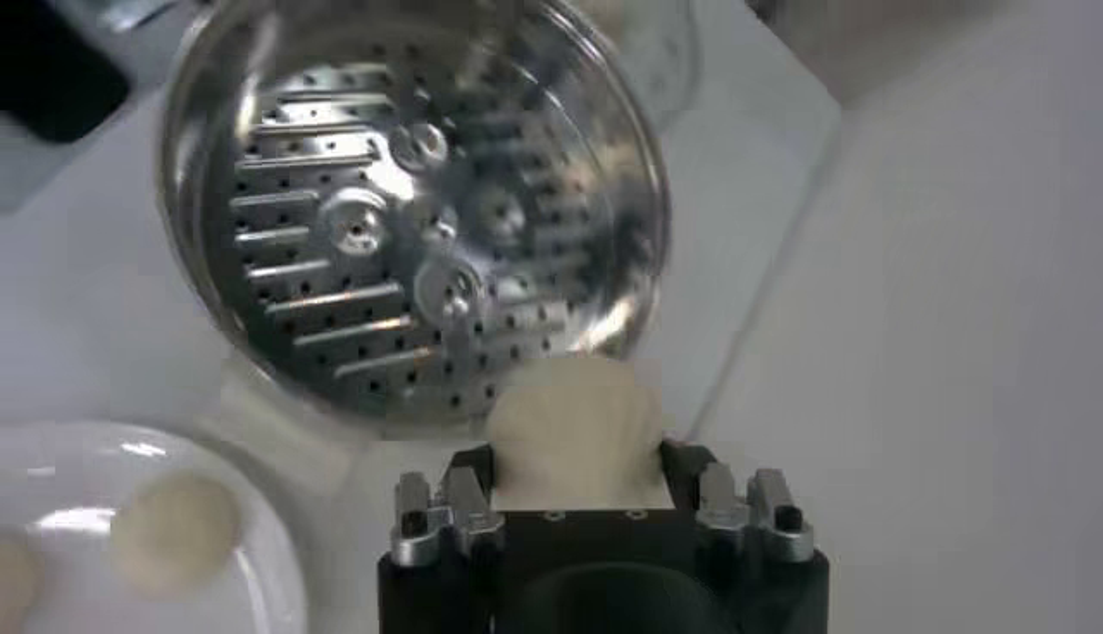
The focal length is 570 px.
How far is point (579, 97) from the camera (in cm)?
42.1
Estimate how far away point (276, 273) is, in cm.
35.2
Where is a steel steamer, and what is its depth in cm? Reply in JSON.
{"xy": [416, 207], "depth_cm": 39.4}
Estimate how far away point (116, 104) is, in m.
0.887
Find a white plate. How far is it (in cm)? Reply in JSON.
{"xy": [261, 571], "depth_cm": 43.5}
